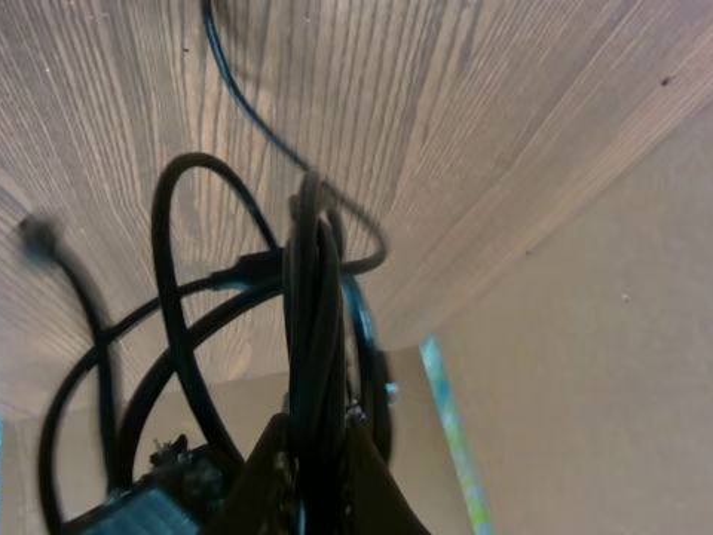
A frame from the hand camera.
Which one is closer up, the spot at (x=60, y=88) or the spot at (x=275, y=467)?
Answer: The spot at (x=275, y=467), it seems.
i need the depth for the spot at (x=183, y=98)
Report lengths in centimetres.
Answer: I'd say 26.9 centimeters.
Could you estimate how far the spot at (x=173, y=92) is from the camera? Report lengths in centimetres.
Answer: That's 26.3 centimeters.
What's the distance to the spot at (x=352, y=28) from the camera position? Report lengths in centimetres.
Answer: The spot at (x=352, y=28) sits about 25.8 centimeters away.
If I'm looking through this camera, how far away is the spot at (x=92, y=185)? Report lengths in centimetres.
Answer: Looks like 31.4 centimeters.
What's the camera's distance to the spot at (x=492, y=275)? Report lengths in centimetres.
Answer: Looks like 72.4 centimeters.
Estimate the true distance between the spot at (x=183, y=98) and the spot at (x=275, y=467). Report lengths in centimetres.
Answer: Roughly 25.1 centimeters in a straight line.
